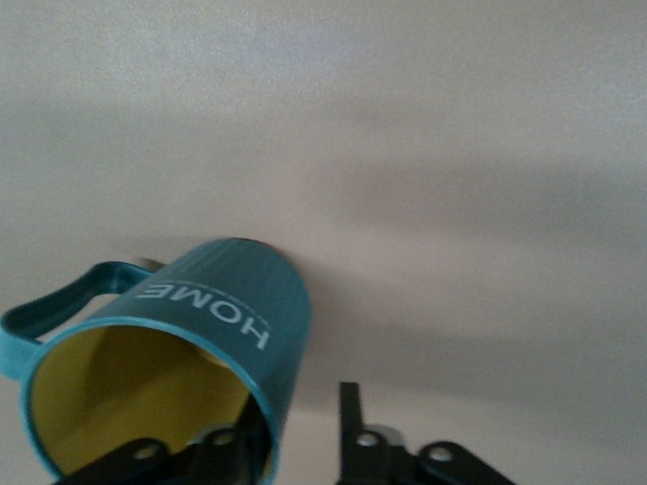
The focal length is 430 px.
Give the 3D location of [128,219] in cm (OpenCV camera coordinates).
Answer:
(-9.6, -1.1, 21.5)

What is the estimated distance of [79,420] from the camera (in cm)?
15.1

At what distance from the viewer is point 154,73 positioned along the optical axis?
19.4cm

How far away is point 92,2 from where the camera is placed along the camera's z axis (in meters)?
0.19

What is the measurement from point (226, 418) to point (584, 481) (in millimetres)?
194

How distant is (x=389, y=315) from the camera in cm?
21.0

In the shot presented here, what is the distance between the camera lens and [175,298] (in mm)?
133

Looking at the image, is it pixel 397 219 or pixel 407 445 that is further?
pixel 407 445

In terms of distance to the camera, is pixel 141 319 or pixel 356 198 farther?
pixel 356 198

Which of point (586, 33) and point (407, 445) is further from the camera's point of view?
point (407, 445)

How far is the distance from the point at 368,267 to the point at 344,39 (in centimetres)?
10.1

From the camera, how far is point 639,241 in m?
0.18

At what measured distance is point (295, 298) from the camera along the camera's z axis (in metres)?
0.19

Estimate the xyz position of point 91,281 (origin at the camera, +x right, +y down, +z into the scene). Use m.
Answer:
(-0.105, 0.018, 0.195)

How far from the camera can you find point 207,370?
223 millimetres

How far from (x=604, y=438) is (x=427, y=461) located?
0.553 ft

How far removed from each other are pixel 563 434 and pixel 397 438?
133mm

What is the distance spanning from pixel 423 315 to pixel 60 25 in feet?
0.70

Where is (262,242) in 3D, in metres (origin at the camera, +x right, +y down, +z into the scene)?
(-0.029, 0.000, 0.209)

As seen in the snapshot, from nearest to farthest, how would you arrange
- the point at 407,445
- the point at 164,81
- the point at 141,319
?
the point at 141,319
the point at 164,81
the point at 407,445

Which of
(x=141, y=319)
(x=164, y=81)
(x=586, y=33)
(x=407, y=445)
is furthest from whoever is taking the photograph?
(x=407, y=445)

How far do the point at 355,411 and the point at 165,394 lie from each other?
102 millimetres

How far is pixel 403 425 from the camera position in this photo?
0.23 metres
